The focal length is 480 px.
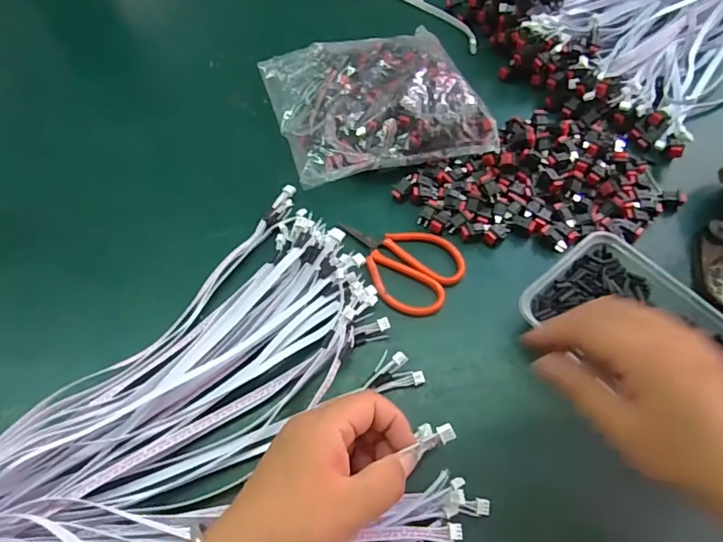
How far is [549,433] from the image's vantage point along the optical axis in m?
0.337

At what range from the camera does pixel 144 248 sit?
43.5 centimetres

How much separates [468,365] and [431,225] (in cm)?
12.8

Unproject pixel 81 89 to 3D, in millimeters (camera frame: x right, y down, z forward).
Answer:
(-310, -202, 532)

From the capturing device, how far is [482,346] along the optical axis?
37.5cm

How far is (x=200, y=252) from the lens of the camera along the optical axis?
41.4cm

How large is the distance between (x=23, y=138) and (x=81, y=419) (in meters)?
0.328

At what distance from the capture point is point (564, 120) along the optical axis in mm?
477

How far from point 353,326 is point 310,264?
60 millimetres

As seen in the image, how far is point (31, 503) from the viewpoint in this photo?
0.976 feet

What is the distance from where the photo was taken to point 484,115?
453mm

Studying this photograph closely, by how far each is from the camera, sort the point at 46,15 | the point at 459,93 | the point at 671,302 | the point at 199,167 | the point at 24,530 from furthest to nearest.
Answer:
1. the point at 46,15
2. the point at 199,167
3. the point at 459,93
4. the point at 671,302
5. the point at 24,530

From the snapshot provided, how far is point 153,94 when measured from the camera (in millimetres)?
529

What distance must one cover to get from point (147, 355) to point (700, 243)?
0.465m

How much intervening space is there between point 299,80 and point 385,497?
0.389 m

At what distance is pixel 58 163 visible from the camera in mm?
479

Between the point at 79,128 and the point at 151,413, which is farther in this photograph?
the point at 79,128

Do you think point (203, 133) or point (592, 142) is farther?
point (203, 133)

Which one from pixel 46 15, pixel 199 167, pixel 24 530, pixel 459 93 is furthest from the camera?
pixel 46 15

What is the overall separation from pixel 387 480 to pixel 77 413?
22.1 centimetres

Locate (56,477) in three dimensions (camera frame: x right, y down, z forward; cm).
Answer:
(-19.5, 13.2, 30.7)

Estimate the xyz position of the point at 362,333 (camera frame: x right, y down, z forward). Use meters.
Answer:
(0.001, 0.049, 0.374)

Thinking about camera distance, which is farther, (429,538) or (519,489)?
(519,489)
